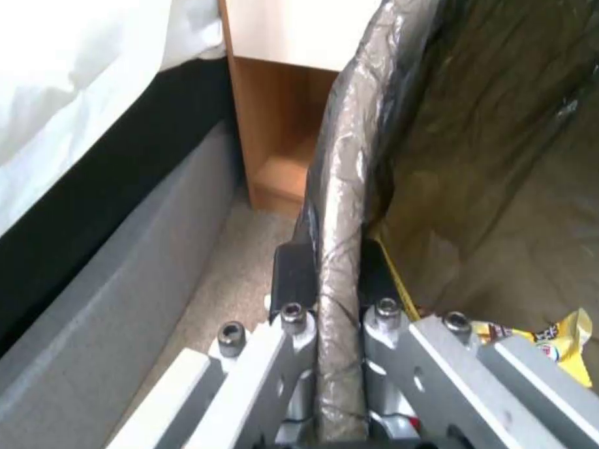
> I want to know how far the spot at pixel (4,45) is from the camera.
0.26 m
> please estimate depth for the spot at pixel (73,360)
0.39 m
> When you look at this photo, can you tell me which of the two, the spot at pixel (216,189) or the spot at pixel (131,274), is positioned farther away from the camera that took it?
The spot at pixel (216,189)
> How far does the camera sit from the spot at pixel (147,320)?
0.50 m
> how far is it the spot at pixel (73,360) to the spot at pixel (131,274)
0.10 m
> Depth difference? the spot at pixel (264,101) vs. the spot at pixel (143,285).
0.18 m
